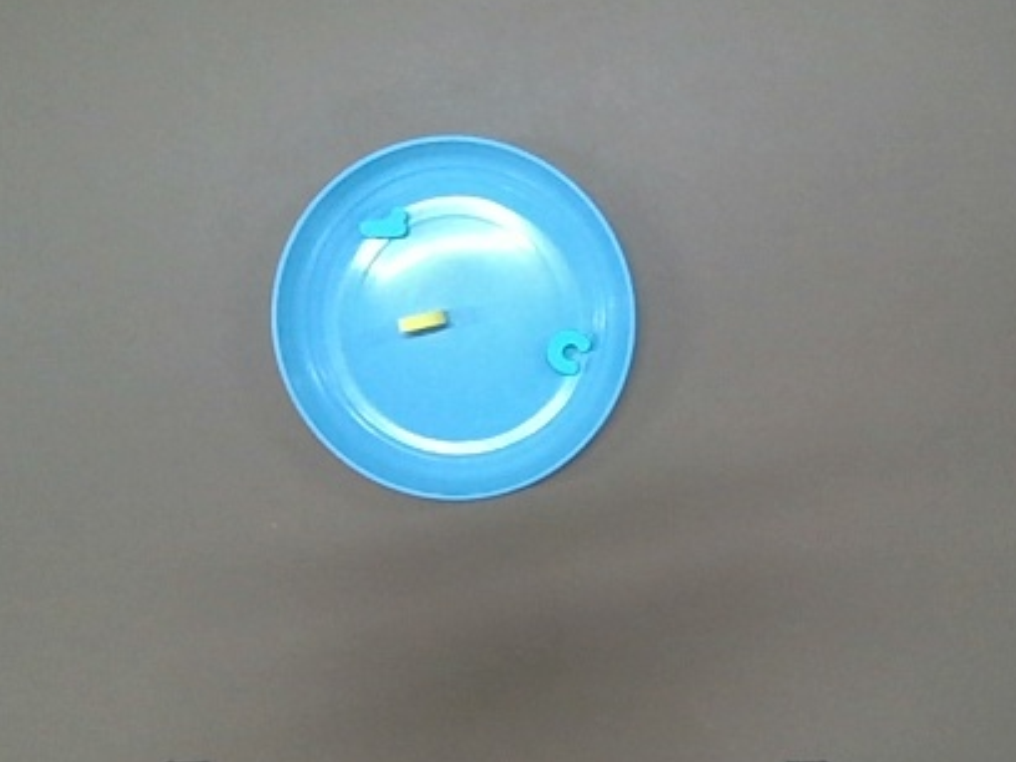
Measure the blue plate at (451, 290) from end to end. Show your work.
Real size ≈ 19.7 cm
Edge pixels: (325, 189), (582, 446)
Size in pixels = √((582 - 325)² + (446 - 189)²) = 363 px
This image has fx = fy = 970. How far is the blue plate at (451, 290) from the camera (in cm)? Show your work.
Distance = focal length × real size / size in pixels = 970 × 19.7 / 363 = 52.6 cm
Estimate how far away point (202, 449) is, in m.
0.551
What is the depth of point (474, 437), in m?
0.548
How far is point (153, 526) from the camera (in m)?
0.555
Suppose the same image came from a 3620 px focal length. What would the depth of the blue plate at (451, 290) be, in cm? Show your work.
Distance = focal length × real size / size in pixels = 3620 × 19.7 / 363 = 196.5 cm
